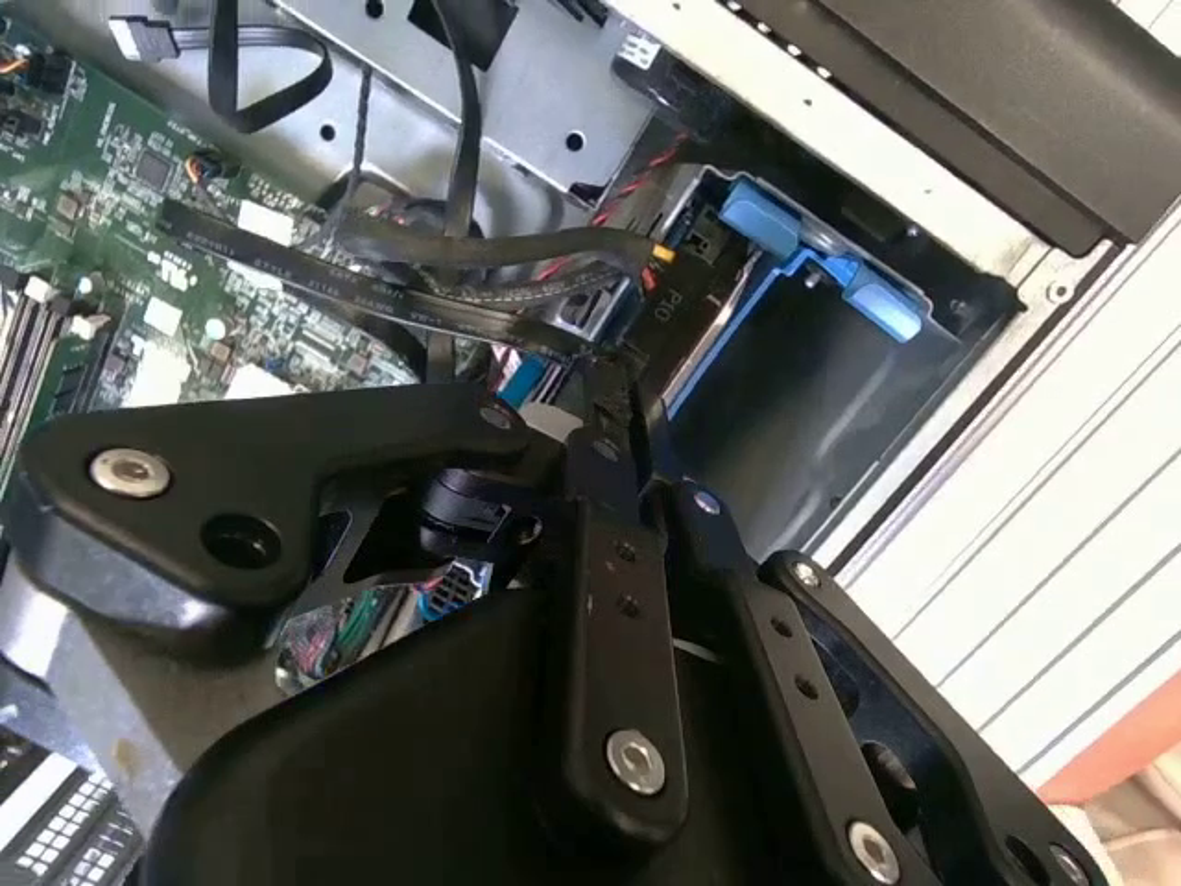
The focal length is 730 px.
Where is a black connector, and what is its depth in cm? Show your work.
Location: (144, 37)
Opposite edges: (115, 39), (174, 39)
Size in the image = 174 - 115 = 59 px
True size ≈ 2.0 cm
Depth = focal length * true size / size in the image = 730 * 2.0 / 59 = 24.7 cm
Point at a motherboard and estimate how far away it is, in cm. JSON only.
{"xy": [117, 314], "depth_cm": 30.0}
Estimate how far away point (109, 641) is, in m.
0.063
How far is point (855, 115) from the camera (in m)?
0.130
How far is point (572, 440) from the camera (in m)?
0.117
